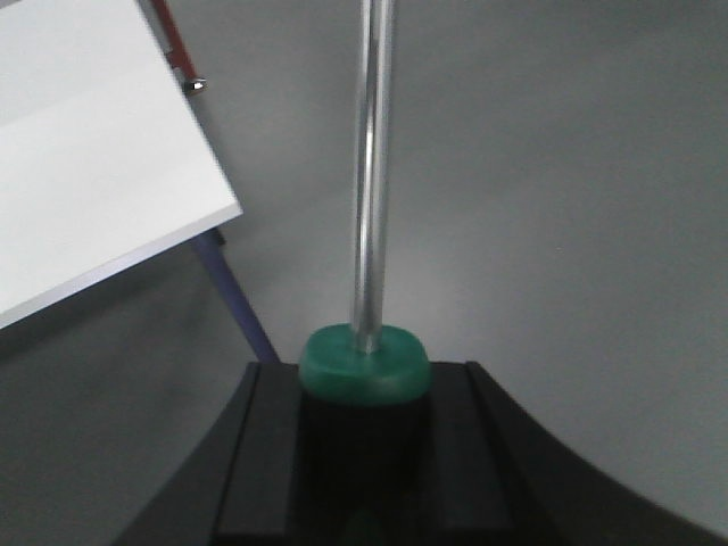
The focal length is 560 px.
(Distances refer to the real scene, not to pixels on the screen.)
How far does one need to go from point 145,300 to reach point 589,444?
45.27 inches

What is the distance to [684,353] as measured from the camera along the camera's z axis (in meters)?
1.253

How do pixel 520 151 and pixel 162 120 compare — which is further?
pixel 520 151

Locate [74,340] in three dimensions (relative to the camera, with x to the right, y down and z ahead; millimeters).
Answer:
(-752, 226, 1502)

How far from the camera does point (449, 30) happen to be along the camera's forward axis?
2008mm

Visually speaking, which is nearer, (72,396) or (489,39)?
(72,396)

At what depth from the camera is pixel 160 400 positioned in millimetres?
1392

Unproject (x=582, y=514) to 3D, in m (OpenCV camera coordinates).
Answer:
(0.026, 0.031, 0.067)

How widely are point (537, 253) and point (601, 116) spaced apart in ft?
1.769

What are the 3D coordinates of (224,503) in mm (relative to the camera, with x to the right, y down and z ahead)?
(-18, 32, 75)

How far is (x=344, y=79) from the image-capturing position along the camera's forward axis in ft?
6.317

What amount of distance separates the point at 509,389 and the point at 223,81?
141.0 cm

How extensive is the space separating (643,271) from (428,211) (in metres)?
0.554

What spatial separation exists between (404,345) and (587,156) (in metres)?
1.654

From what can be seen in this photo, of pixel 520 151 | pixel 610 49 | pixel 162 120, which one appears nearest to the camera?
pixel 162 120

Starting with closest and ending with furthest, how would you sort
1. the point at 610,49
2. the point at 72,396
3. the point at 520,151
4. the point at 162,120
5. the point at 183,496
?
1. the point at 183,496
2. the point at 162,120
3. the point at 72,396
4. the point at 520,151
5. the point at 610,49

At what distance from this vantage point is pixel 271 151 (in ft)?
5.827

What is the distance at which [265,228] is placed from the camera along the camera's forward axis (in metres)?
1.611

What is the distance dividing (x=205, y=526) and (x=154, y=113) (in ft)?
2.427

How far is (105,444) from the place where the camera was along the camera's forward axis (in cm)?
134.6

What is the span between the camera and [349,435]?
0.322 ft

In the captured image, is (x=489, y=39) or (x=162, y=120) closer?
(x=162, y=120)

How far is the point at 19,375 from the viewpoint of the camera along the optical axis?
4.795ft
